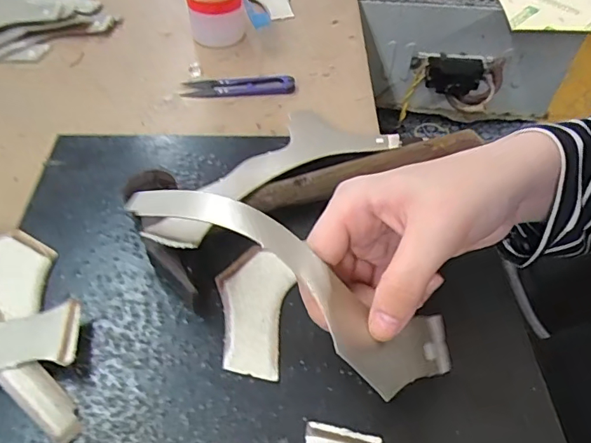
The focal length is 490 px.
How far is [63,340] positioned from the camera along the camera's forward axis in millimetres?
247

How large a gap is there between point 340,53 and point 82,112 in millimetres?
245

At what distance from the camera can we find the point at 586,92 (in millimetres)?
1691

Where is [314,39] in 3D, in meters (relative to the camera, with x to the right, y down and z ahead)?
(0.020, -0.185, 0.495)

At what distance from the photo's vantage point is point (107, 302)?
0.904 ft

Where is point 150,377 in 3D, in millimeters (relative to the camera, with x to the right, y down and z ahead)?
(-74, 80, 250)

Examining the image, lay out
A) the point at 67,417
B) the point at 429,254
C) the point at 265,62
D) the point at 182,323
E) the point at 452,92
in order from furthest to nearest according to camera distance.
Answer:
the point at 452,92 > the point at 265,62 > the point at 182,323 > the point at 67,417 > the point at 429,254

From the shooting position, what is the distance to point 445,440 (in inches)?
9.27

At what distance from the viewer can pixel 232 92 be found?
43.7 cm

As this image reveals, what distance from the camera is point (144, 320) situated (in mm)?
269

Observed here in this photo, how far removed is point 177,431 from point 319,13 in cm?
45.2

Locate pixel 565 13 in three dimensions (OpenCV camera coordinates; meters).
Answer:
(0.319, -0.246, 0.576)

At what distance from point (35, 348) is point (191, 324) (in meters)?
0.08

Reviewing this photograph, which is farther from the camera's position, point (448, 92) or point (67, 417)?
point (448, 92)

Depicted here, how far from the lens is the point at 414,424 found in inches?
9.39

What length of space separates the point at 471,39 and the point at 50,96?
0.50 meters

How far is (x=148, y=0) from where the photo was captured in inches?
21.86

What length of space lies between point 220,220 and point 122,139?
0.17m

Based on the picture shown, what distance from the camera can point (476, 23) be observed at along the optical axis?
605 mm

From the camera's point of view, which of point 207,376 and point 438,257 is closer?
point 438,257

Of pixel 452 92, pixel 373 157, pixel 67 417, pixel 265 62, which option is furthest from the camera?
pixel 452 92

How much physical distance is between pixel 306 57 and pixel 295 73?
0.03 m

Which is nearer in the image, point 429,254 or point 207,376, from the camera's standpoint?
point 429,254
